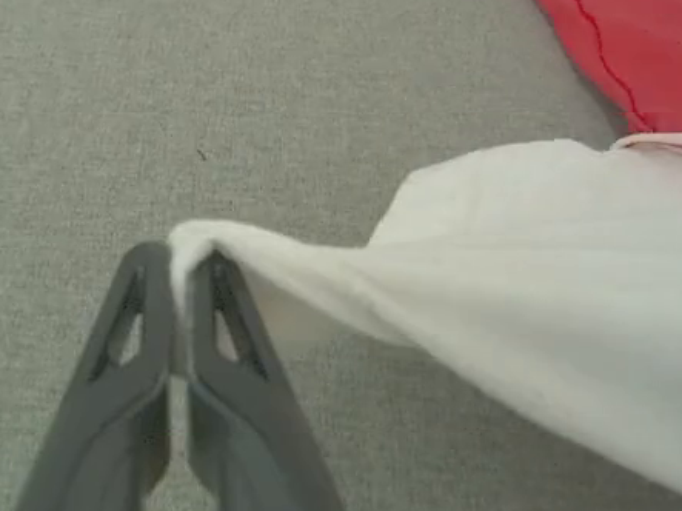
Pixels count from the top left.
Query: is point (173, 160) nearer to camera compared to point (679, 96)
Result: yes
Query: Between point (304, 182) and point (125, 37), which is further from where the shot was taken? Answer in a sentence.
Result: In this photo, of point (125, 37) and point (304, 182), the more distant one is point (125, 37).
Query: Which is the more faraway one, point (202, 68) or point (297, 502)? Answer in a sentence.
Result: Out of point (202, 68) and point (297, 502), the one further from the camera is point (202, 68).
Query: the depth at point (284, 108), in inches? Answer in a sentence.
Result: The camera depth at point (284, 108) is 10 in.
